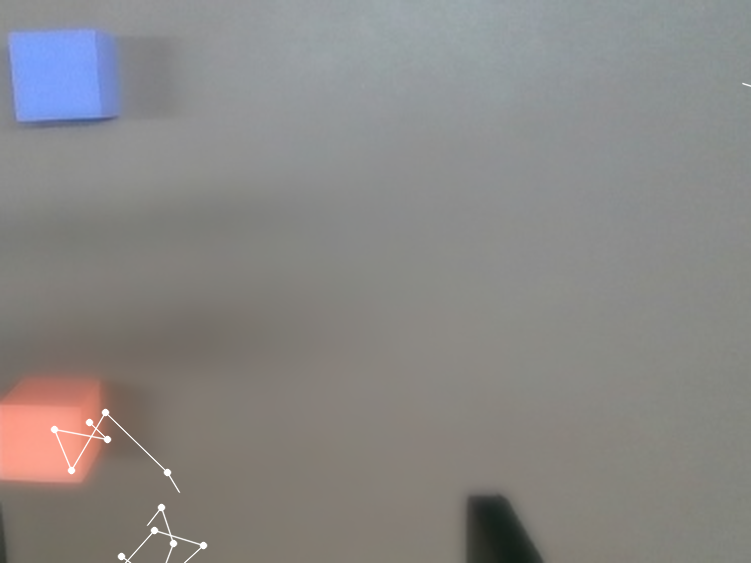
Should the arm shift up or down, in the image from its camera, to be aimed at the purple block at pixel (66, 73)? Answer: up
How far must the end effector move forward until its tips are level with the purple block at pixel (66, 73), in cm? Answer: 38.4
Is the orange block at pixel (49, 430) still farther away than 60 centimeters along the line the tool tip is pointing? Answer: No
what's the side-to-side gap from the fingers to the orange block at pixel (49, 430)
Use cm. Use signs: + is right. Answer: -16.1
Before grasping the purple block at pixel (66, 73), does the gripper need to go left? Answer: Yes
